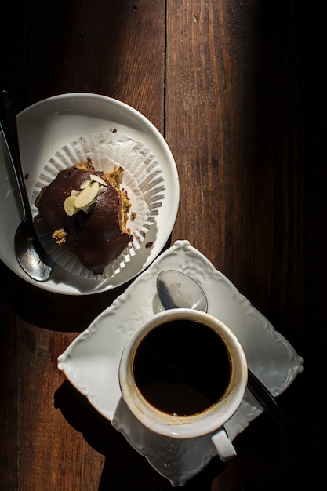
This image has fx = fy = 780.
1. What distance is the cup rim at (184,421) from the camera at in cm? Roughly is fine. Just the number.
52
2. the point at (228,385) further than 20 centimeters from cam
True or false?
True
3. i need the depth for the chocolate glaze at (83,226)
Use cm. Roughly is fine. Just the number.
54
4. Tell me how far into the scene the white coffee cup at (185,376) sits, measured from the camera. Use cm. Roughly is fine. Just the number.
52
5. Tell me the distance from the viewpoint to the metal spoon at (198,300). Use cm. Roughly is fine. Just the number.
55
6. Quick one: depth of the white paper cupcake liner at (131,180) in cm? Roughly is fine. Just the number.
57
